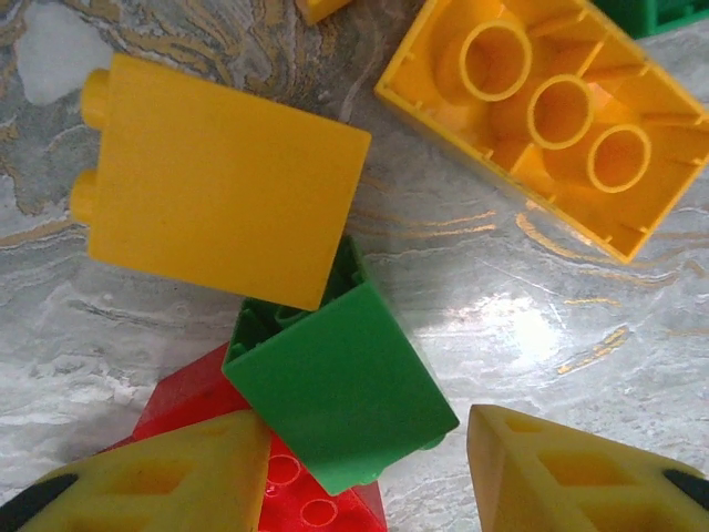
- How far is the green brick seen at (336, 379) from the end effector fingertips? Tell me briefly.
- 1.9cm from the fingertips.
